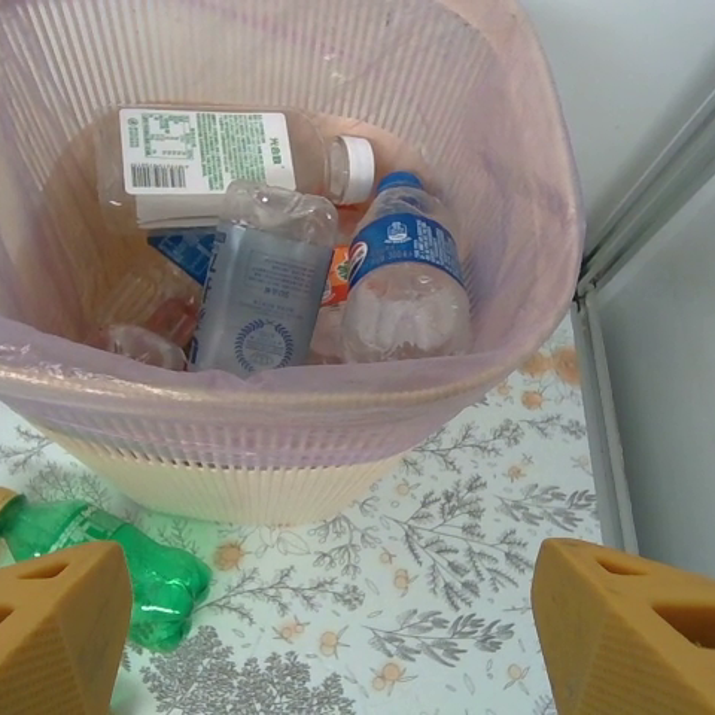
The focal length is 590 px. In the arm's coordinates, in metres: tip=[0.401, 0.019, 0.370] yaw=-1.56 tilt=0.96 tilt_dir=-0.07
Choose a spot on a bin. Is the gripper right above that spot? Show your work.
Bin: at (222, 402)
Spot straight below the gripper: (270, 649)
Offset right in the picture ≈ -0.024 m
Offset up in the picture ≈ 0.051 m
Picture right, in the arm's axes = (cos(yaw), sin(yaw)) = (cos(-1.56), sin(-1.56)) = (0.011, -1.000)
Picture up, in the arm's axes = (-sin(yaw), cos(yaw)) = (1.000, 0.011)
Move = offset right · picture right + offset up · picture up = -0.024 · (0.011, -1.000) + 0.051 · (1.000, 0.011) = (0.051, 0.025) m
New position = tip + move = (0.401, 0.019) + (0.051, 0.025) = (0.452, 0.044) m
Distance to move = √(0.051² + 0.025²) = 0.057 m
Lined up (within 0.02 m)? 0.057 ≥ 0.02, so no
